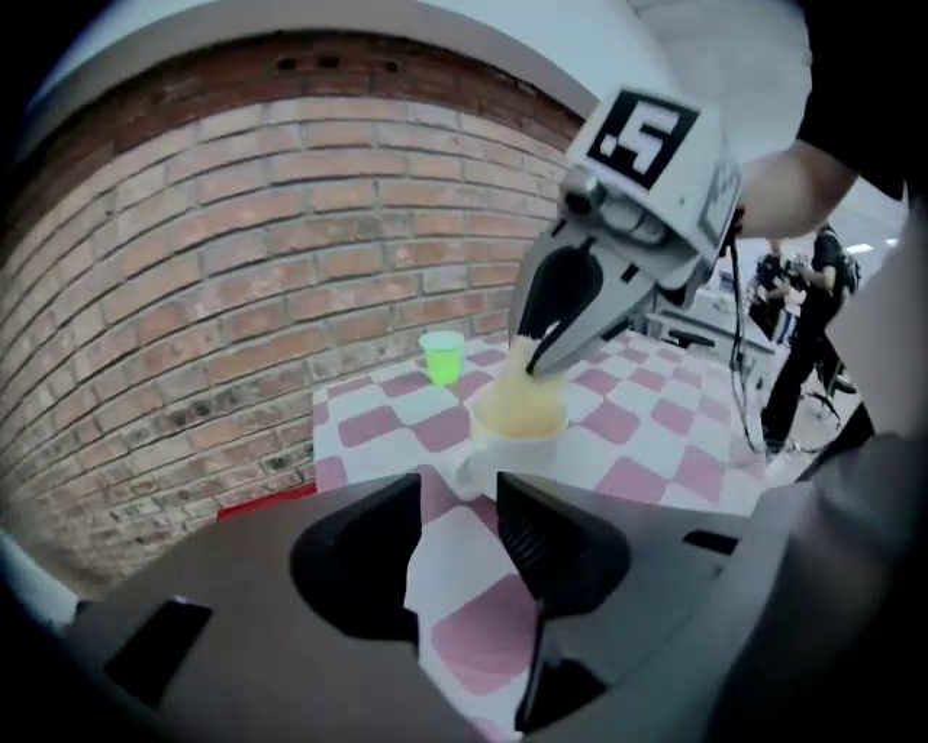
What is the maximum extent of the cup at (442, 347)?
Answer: My estimate is 9.6 cm.
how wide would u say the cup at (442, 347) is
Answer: 6.0 cm wide.
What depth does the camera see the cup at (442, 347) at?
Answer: The camera is 37.3 cm from the cup at (442, 347).
